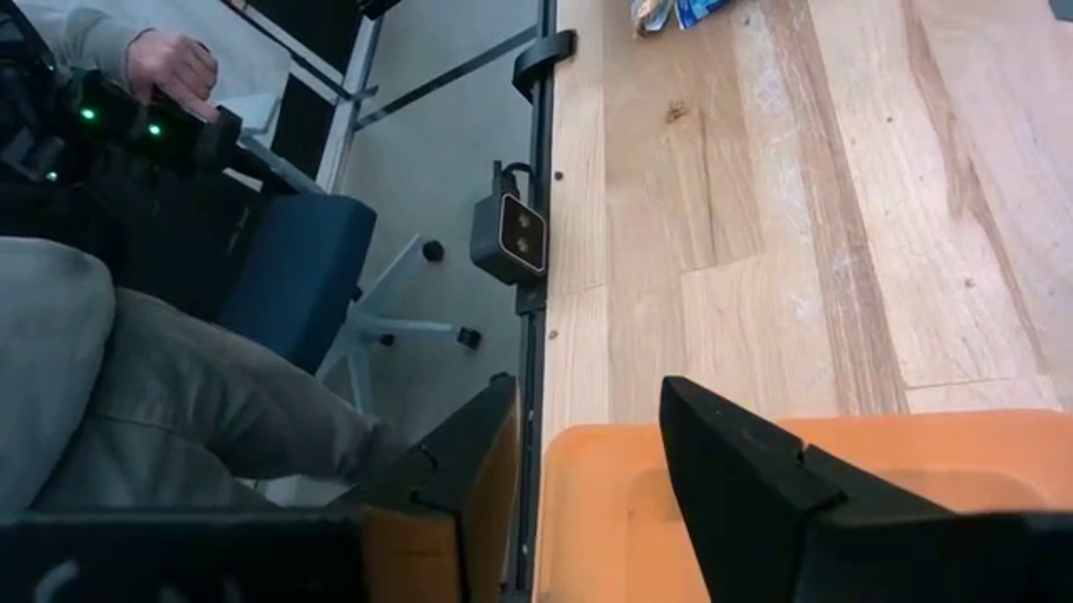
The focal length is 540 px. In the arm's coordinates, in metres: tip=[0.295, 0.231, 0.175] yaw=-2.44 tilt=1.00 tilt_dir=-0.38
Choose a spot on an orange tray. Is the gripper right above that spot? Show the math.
Orange tray: at (984, 461)
Where the gripper would land: (802, 498)
Error right in the image ≈ 0.067 m
Error up in the image ≈ 0.009 m
Image right, in the arm's axes = (cos(yaw), sin(yaw)) = (cos(-2.44), sin(-2.44)) = (-0.764, -0.645)
Image up, in the arm's axes = (-sin(yaw), cos(yaw)) = (0.645, -0.764)
Move = error right * image right + error up * image up = 0.067 * (-0.764, -0.645) + 0.009 * (0.645, -0.764) = (-0.045, -0.050) m
Goal = tip + move = (0.295, 0.231) + (-0.045, -0.050) = (0.250, 0.181) m
Distance to move = sqrt((-0.045)^2 + (-0.050)^2) = 0.067 m
Lined up (within 0.02 m)? 0.067 >= 0.02, so no
